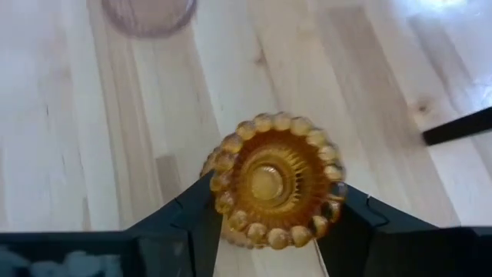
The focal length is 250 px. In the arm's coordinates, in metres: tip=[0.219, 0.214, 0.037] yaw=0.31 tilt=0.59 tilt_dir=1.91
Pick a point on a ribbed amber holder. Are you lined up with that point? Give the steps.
Ribbed amber holder: at (279, 187)
Where the gripper would land: (268, 179)
Error right in the image ≈ 0.002 m
Error up in the image ≈ -0.004 m
Image right, in the arm's axes = (cos(yaw), sin(yaw)) = (cos(0.31), sin(0.31)) = (0.952, 0.305)
Image up, in the arm's axes = (-sin(yaw), cos(yaw)) = (-0.305, 0.952)
Move = error right × image right + error up × image up = 0.002 × (0.952, 0.305) + (-0.004) × (-0.305, 0.952) = (0.003, -0.003) m
Goal = tip + move = (0.219, 0.214) + (0.003, -0.003) = (0.222, 0.211) m
Length of the move = √(0.003² + (-0.003)²) = 0.004 m
Lined up (within 0.02 m)? 0.004 < 0.02, so yes
